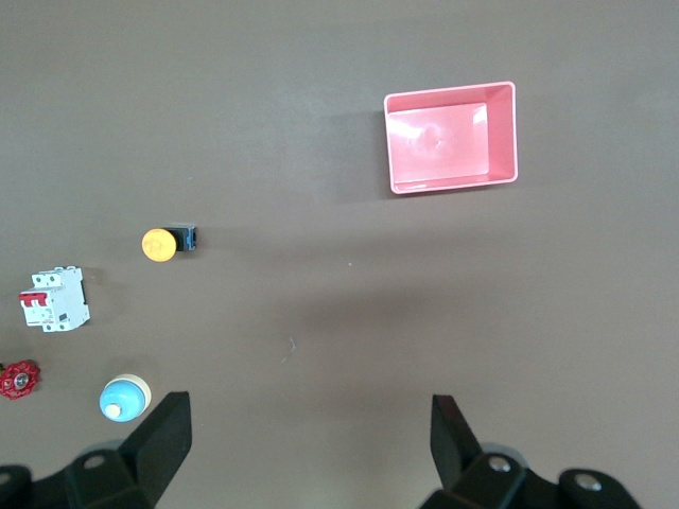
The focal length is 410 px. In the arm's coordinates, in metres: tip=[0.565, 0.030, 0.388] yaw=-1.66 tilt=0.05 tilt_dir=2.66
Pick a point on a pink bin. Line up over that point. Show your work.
Pink bin: pixel (451, 137)
Going straight down, the gripper lands at: (336, 254)
Error right in the image ≈ 0.149 m
Error up in the image ≈ 0.151 m
Image right, in the arm's axes = (cos(yaw), sin(yaw)) = (cos(-1.66), sin(-1.66)) = (-0.089, -0.996)
Image up, in the arm's axes = (-sin(yaw), cos(yaw)) = (0.996, -0.089)
Move = error right × image right + error up × image up = 0.149 × (-0.089, -0.996) + 0.151 × (0.996, -0.089) = (0.137, -0.162) m
Target = tip + move = (0.565, 0.030) + (0.137, -0.162) = (0.702, -0.132) m
Length of the move = √(0.137² + (-0.162)²) = 0.212 m
Lined up before moving (within 0.02 m)? 0.212 ≥ 0.02, so no
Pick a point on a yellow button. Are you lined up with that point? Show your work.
Yellow button: pixel (159, 244)
Going straight down, the gripper lands at: (336, 254)
Error right in the image ≈ -0.198 m
Error up in the image ≈ 0.027 m
Image right, in the arm's axes = (cos(yaw), sin(yaw)) = (cos(-1.66), sin(-1.66)) = (-0.089, -0.996)
Image up, in the arm's axes = (-sin(yaw), cos(yaw)) = (0.996, -0.089)
Move = error right × image right + error up × image up = -0.198 × (-0.089, -0.996) + 0.027 × (0.996, -0.089) = (0.045, 0.195) m
Target = tip + move = (0.565, 0.030) + (0.045, 0.195) = (0.610, 0.225) m
Length of the move = √(0.045² + 0.195²) = 0.200 m
Lined up (within 0.02 m)? 0.200 ≥ 0.02, so no
